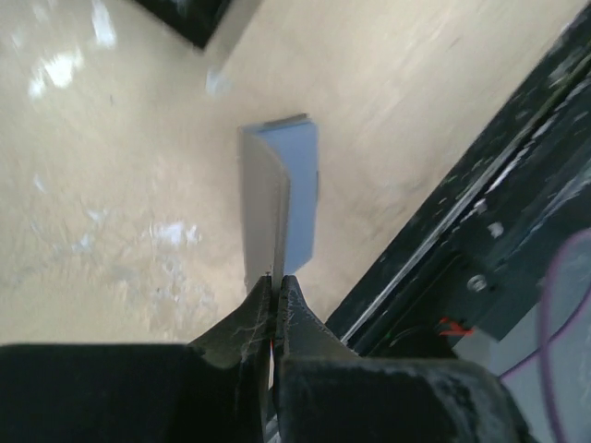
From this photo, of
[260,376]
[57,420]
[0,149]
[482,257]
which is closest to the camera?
[57,420]

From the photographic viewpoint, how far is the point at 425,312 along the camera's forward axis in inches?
12.72

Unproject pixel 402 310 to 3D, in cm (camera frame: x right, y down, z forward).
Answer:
(9.3, 7.8, 32.5)

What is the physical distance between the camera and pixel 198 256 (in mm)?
273

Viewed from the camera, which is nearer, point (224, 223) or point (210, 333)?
point (210, 333)

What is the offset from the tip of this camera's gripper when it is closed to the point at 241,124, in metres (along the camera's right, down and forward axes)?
(-0.032, -0.093, 0.096)

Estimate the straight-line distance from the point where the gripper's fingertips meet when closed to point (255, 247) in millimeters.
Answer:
119

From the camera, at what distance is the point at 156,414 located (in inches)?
1.19

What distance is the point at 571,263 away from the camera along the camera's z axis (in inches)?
13.20

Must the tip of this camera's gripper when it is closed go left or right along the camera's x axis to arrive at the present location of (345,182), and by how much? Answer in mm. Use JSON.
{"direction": "right", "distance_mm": 43}

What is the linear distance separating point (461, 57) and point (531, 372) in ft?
1.093

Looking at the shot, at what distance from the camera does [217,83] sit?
232mm

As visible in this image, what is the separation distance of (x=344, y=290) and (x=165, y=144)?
7.23 inches

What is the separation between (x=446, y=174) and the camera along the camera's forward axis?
11.30 inches

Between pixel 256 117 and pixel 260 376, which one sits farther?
pixel 256 117

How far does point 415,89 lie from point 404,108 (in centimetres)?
1.5

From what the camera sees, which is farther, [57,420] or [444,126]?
[444,126]

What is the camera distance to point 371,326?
1.084ft

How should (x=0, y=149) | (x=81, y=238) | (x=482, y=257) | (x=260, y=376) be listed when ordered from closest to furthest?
(x=260, y=376) < (x=0, y=149) < (x=81, y=238) < (x=482, y=257)

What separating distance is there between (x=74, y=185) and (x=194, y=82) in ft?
0.349

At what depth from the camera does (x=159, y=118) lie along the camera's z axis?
23.3 centimetres

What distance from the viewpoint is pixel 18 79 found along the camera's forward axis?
21.1 centimetres

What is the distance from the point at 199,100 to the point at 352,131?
0.107 metres

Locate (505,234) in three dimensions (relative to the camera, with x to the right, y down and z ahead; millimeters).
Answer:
(180, 9, 312)

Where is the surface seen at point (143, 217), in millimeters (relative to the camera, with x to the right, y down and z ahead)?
(-112, -5, 255)

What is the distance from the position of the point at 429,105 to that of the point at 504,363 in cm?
28.0

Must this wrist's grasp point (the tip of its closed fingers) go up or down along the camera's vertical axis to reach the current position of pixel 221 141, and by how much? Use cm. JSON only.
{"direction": "up", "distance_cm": 8.2}
